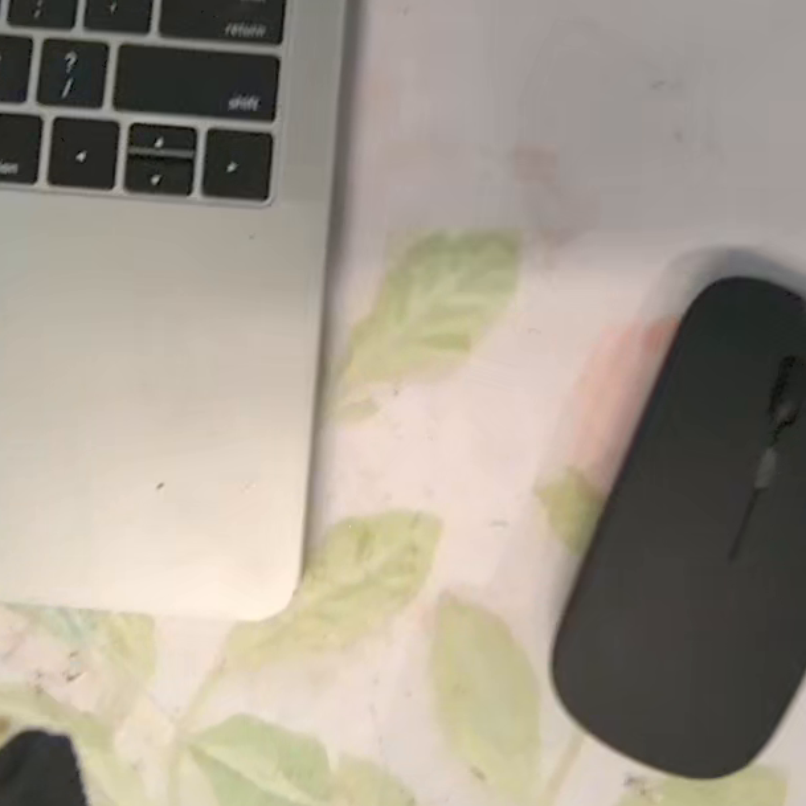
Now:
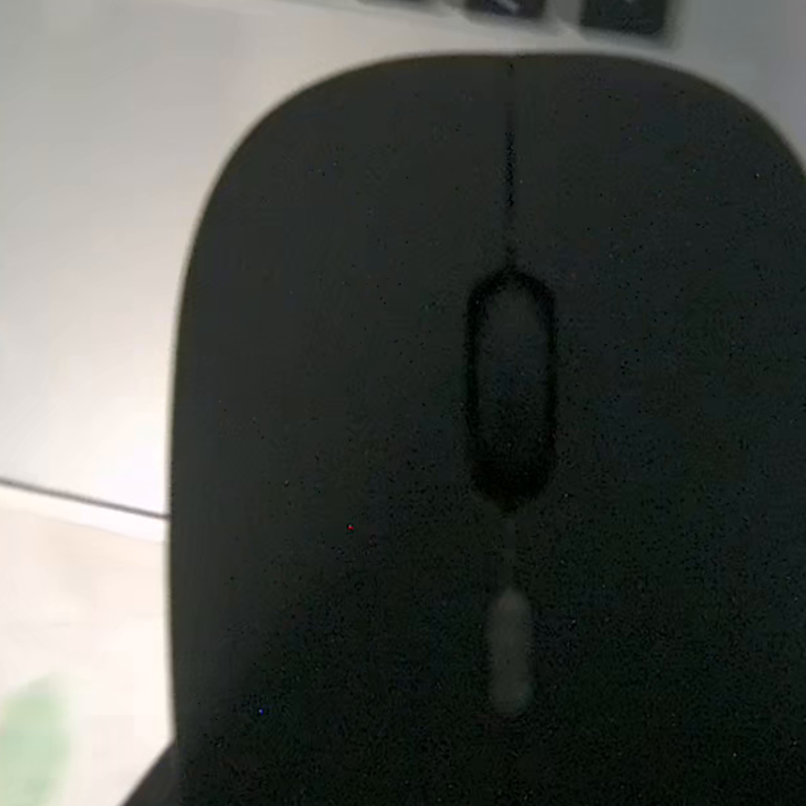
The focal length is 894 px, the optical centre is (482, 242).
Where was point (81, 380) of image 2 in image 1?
out of view
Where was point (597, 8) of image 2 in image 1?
[214, 180]
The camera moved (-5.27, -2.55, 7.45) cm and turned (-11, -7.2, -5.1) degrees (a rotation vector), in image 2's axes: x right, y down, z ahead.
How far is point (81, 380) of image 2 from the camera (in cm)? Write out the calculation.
In image 1: out of view, so can't triangulate
Estimated depth ≈ 16.3 cm
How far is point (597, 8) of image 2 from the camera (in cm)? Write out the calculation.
In image 1: (214, 180)
Lens distortion: small, but non-square pixels can throw off triangulation
Estimated depth ≈ 14.3 cm
